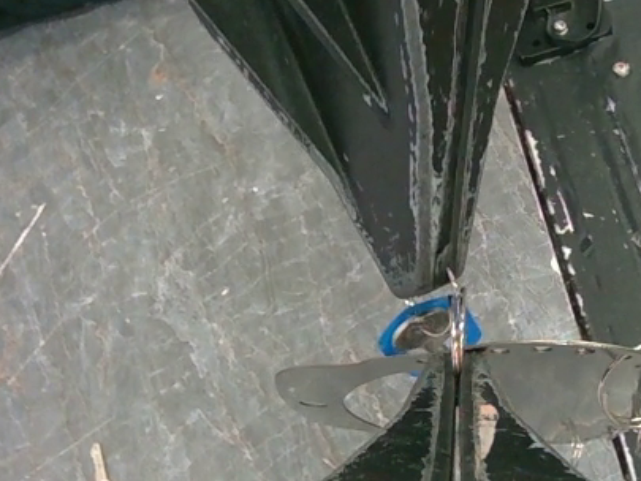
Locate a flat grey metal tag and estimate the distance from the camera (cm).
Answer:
(553, 385), 13.9 cm

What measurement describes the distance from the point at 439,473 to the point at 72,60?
63.2 centimetres

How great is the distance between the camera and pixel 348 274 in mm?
463

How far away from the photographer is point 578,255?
1.336ft

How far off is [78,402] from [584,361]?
43.6cm

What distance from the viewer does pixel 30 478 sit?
493 mm

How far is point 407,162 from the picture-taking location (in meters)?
0.12

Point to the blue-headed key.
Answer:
(407, 331)

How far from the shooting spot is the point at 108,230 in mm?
556

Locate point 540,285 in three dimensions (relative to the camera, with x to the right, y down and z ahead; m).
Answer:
(0.136, 0.028, 0.410)

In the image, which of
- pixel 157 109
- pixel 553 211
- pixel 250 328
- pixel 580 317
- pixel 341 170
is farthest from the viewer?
pixel 157 109

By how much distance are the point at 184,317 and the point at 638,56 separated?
0.36m

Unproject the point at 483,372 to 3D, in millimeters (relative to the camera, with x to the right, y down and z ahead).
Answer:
(31, 26, 129)

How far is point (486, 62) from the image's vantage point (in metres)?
0.12

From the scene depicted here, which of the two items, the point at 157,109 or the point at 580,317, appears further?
the point at 157,109

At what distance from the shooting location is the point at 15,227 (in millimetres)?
592

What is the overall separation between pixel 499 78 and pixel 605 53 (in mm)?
390

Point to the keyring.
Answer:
(459,331)

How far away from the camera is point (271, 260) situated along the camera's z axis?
49.1 cm

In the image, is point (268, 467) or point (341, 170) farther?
point (268, 467)
